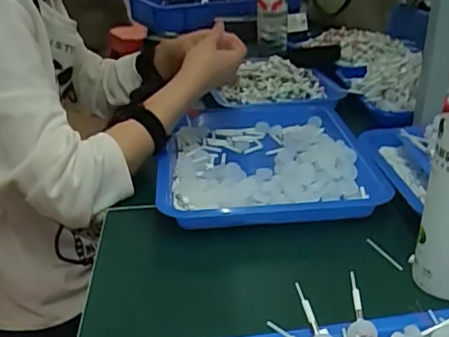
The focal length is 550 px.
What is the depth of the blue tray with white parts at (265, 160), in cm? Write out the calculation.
Edge pixels: (155, 202), (393, 187)
Physical size: about 31.0 cm
Size in the image = sqrt((393 - 155)^2 + (202 - 187)^2) = 238 px
Distance from the camera = focal length * physical size / size in the image = 550 * 31.0 / 238 = 71.6 cm
